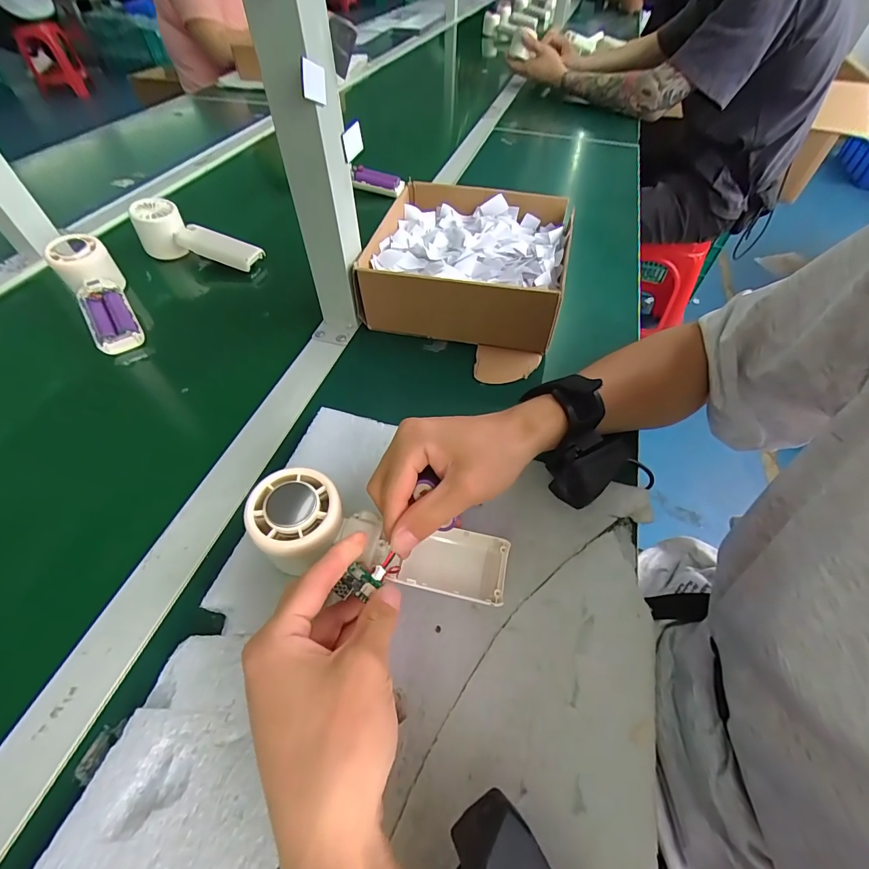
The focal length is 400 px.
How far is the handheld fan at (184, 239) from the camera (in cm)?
51.5
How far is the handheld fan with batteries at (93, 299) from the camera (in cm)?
44.0
